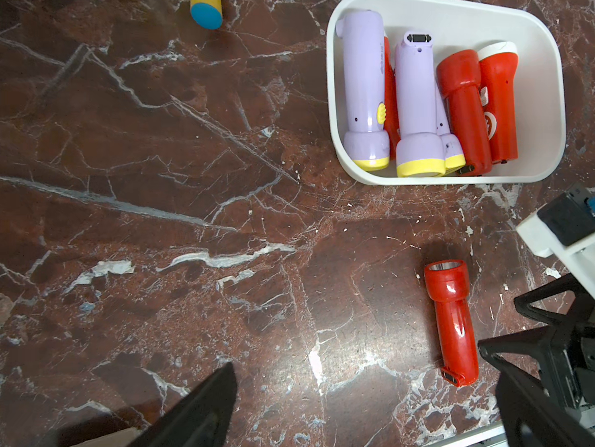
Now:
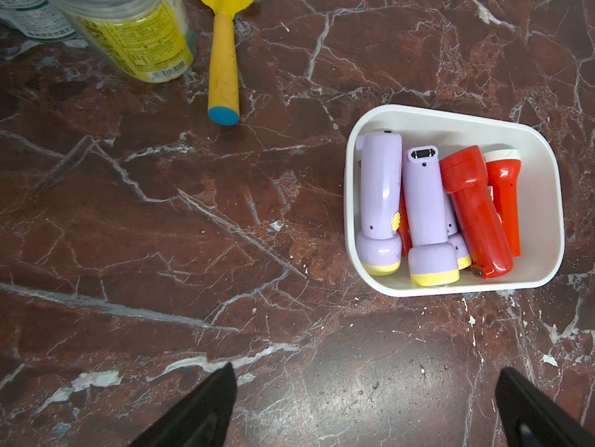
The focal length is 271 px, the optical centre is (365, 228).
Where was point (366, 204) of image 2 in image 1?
[350, 95]
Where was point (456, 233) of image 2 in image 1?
[448, 134]
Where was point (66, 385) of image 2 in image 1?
[87, 270]
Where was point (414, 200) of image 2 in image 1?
[404, 89]
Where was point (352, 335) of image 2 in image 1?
[346, 239]
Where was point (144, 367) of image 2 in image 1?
[153, 258]
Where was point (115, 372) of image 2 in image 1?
[128, 262]
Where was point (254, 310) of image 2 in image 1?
[250, 211]
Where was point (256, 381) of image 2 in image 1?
[256, 276]
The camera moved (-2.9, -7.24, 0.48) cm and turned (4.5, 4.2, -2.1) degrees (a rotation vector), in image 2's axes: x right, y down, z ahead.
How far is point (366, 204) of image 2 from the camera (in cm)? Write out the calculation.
Match in image 1: (350, 95)
Lens distortion: small, but non-square pixels can throw off triangulation
Depth ≈ 24.4 cm
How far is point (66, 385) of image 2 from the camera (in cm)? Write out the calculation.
Match in image 1: (87, 270)
Lens distortion: small, but non-square pixels can throw off triangulation
Depth ≈ 21.4 cm
